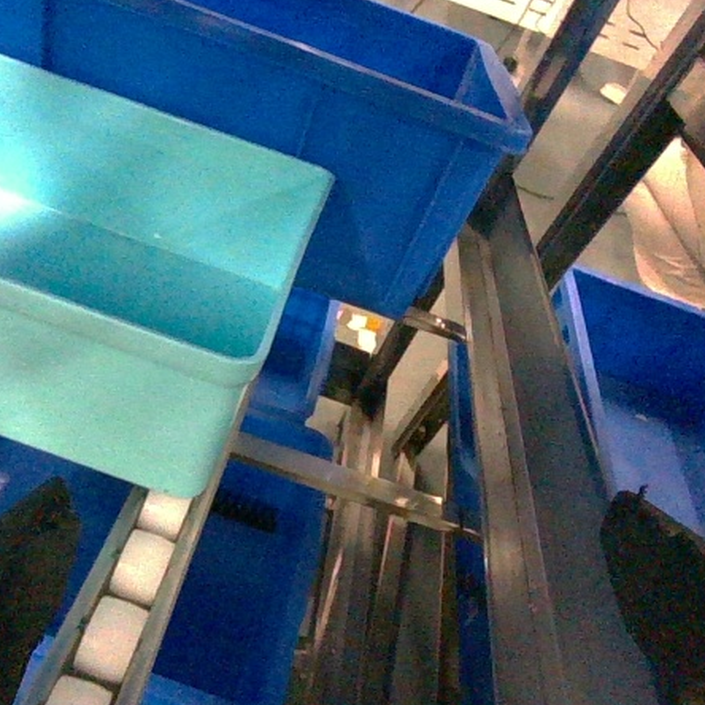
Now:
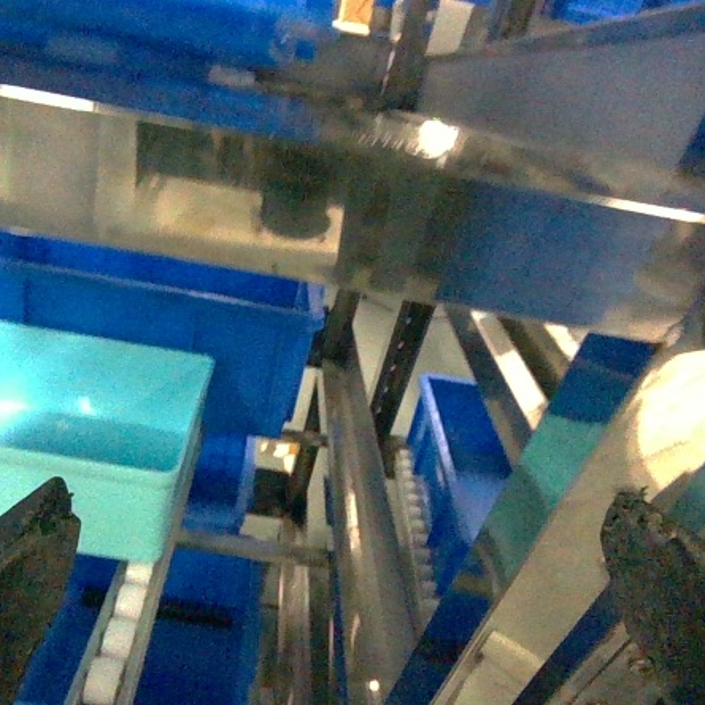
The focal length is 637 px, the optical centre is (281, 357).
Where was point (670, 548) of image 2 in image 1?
on the gripper
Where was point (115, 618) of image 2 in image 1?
[117, 595]
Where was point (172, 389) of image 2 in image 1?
[261, 215]
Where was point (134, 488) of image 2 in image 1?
[184, 379]
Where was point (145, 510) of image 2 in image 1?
[195, 419]
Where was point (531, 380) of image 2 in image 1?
out of view
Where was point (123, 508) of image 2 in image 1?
[155, 408]
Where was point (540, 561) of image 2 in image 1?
out of view
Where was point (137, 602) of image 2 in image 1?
[160, 569]
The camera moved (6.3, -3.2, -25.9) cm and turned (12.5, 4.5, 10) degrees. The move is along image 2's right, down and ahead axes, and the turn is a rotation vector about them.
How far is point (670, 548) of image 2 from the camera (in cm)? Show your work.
Match in image 1: it moves with the camera, so can't triangulate
Estimated depth ≈ 8.3 cm
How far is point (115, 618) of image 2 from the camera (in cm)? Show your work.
Match in image 1: (117, 595)
Lens distortion: small
With the camera's turn undone = (117, 595) rotated by (-12.5, -4.5, -10) degrees = (103, 813)
Disparity in y = 813 - 618 = 195 px
Pixels from centre = 813 - 357 = 456 px
Depth = (focal length * move down - pixels from centre * move ahead) / disparity = (637 * (-3.2) - 456 * (-25.9)) / 195 = (-2038.4 - (-11810.4)) / 195 = 9772 / 195 = 50.1 cm
